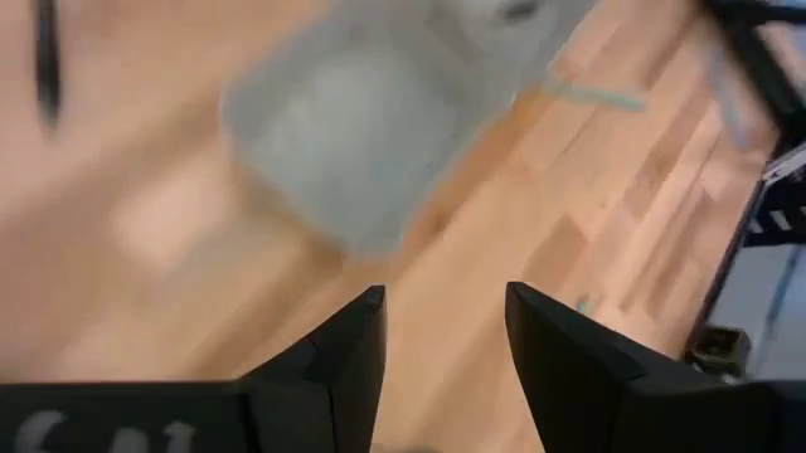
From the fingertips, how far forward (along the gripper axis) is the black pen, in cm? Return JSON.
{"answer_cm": 17.3}
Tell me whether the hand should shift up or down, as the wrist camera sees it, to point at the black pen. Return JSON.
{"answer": "up"}
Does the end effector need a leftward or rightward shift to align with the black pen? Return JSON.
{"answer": "left"}
